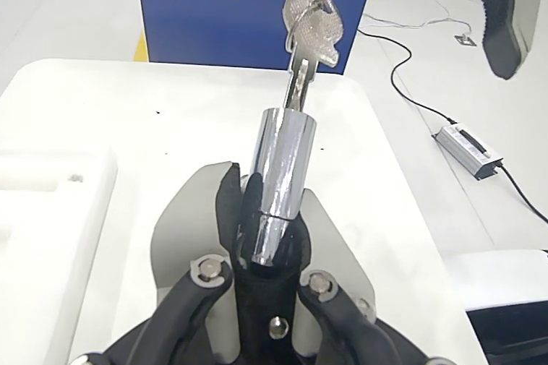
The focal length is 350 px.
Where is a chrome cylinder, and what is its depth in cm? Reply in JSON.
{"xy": [287, 131], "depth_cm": 11.0}
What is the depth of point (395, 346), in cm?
8.0
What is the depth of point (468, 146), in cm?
144.7
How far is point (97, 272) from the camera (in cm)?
35.7
